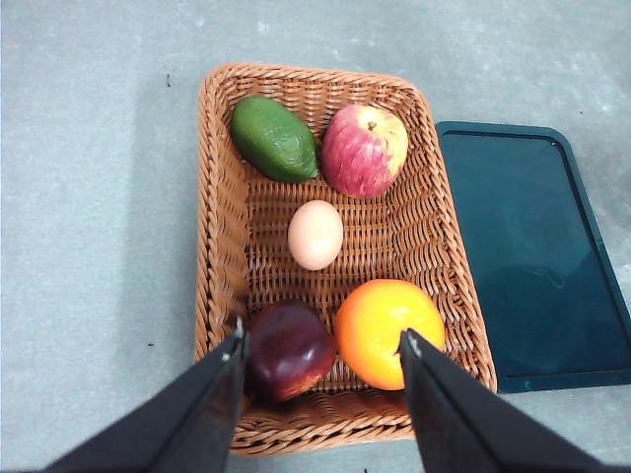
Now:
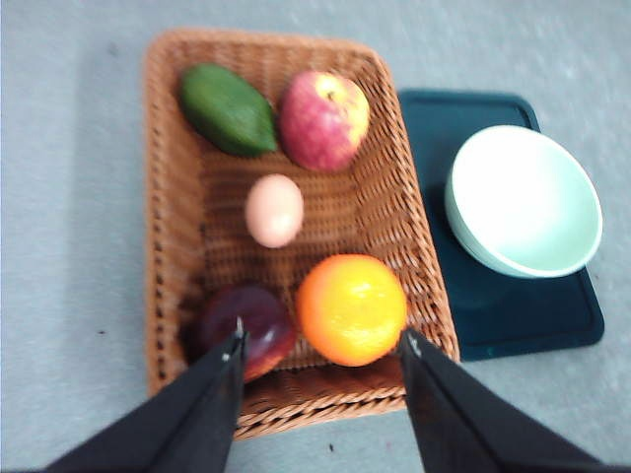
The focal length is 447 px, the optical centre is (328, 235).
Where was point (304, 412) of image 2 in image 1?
[342, 431]
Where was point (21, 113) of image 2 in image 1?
[85, 138]
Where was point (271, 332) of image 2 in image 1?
[311, 351]
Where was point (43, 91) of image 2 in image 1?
[106, 118]
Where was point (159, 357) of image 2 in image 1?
hidden
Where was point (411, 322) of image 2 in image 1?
[448, 348]
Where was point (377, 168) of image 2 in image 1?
[414, 197]
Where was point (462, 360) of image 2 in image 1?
[499, 390]
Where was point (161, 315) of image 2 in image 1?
[210, 329]
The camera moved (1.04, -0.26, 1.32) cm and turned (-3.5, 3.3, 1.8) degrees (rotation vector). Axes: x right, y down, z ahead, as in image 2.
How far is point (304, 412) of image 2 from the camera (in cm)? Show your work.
Match in image 1: (342, 431)
Lens distortion: small
Without the rotation = (342, 431) rotated by (3.5, -3.3, -1.8) degrees = (322, 399)
Parallax in x = 322 − 304 = 18 px
Pixels from centre = 322 − 328 = -6 px
Depth = (focal length × move right − pixels from centre × move ahead) ÷ parallax = (447 × 1.04 − (-6) × 1.32) ÷ 18 = (464.88 − (-7.92)) ÷ 18 = 472.8 ÷ 18 = 26.3 cm
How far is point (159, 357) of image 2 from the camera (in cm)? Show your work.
Match in image 1: hidden, so can't triangulate
Depth ≈ 26.4 cm
